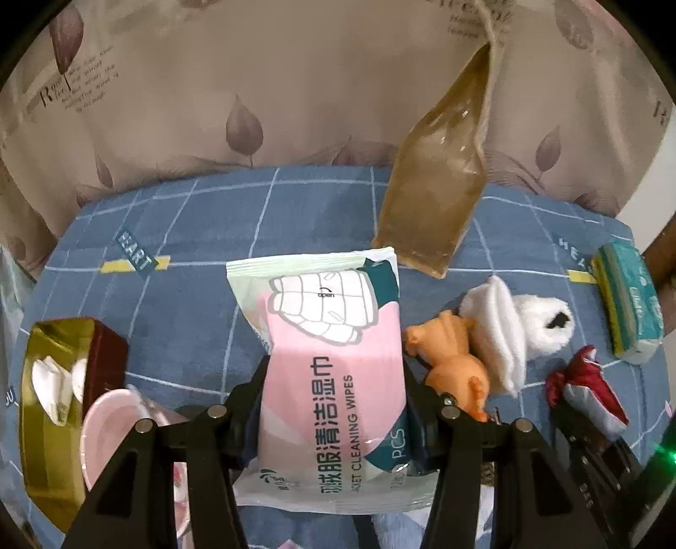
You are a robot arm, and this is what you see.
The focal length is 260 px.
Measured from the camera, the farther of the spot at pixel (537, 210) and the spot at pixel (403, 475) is the spot at pixel (537, 210).
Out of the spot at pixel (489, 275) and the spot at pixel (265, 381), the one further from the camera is the spot at pixel (489, 275).
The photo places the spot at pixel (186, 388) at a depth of 7.1 inches.
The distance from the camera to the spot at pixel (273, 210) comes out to 10.9 inches.
